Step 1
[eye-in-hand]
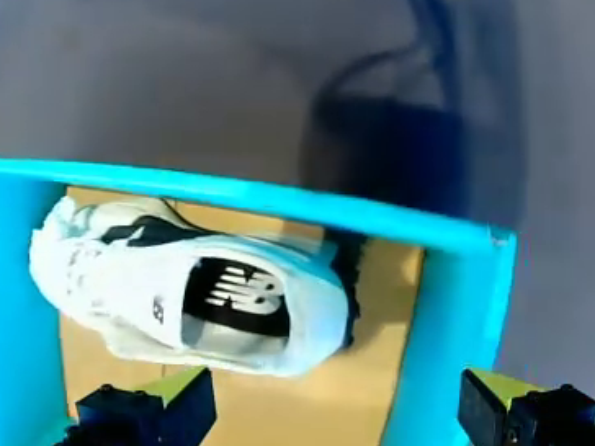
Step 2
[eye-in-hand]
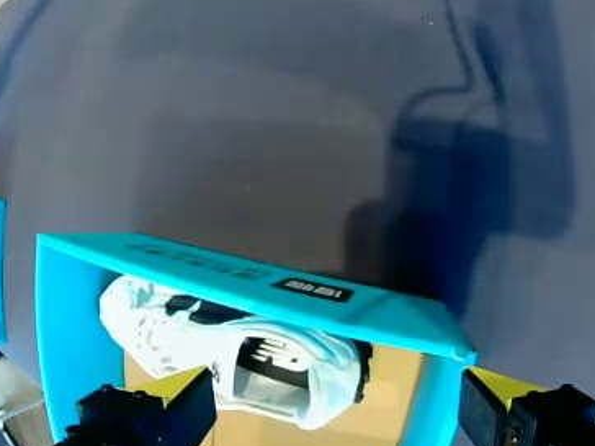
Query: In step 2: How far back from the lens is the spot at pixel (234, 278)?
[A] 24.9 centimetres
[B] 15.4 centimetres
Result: A
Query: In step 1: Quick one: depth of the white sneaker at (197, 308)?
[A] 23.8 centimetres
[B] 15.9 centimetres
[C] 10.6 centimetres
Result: A
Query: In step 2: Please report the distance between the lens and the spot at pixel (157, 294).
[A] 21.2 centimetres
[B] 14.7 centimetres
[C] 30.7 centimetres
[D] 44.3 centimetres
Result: C
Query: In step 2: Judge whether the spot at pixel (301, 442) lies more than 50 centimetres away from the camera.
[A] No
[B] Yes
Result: A
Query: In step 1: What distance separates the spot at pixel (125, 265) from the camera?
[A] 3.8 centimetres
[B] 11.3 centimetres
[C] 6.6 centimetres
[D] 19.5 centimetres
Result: D
